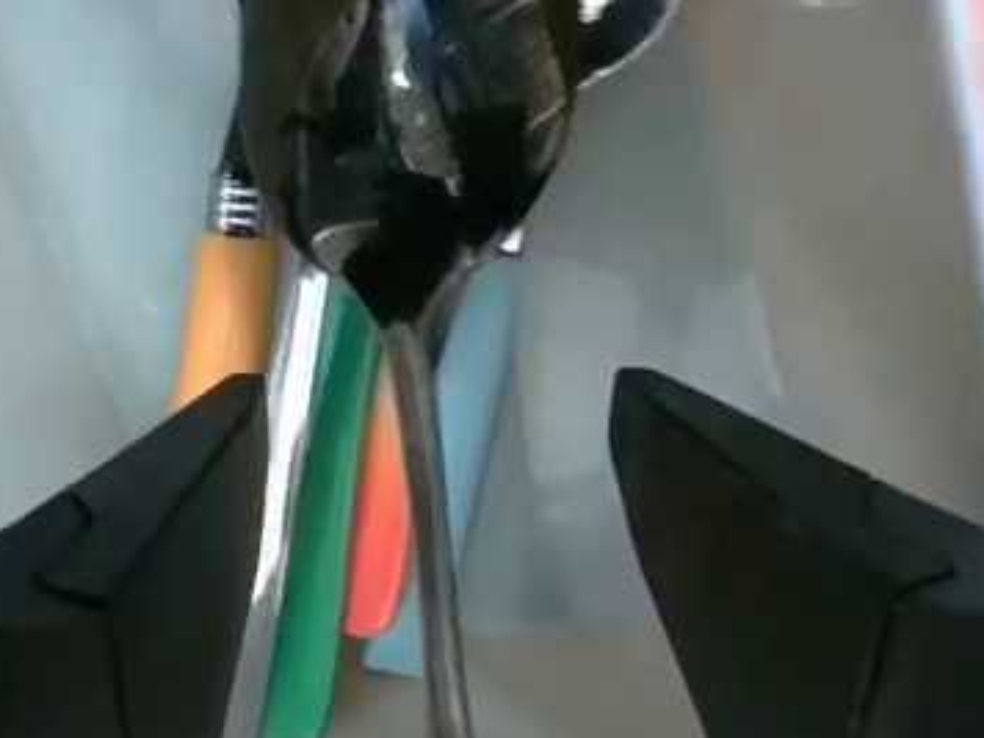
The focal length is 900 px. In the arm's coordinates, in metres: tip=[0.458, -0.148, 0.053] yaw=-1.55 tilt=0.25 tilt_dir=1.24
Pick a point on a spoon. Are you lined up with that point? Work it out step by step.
Spoon: pixel (407, 134)
Spot straight below the gripper: (498, 307)
Error right in the image ~ -0.007 m
Error up in the image ~ 0.034 m
Image right, in the arm's axes = (cos(yaw), sin(yaw)) = (cos(-1.55), sin(-1.55)) = (0.021, -1.000)
Image up, in the arm's axes = (-sin(yaw), cos(yaw)) = (1.000, 0.021)
Move = error right * image right + error up * image up = -0.007 * (0.021, -1.000) + 0.034 * (1.000, 0.021) = (0.034, 0.008) m
Goal = tip + move = (0.458, -0.148) + (0.034, 0.008) = (0.492, -0.140) m
Length of the move = sqrt(0.034**2 + 0.008**2) = 0.035 m
Lined up (within 0.02 m)? 0.035 >= 0.02, so no
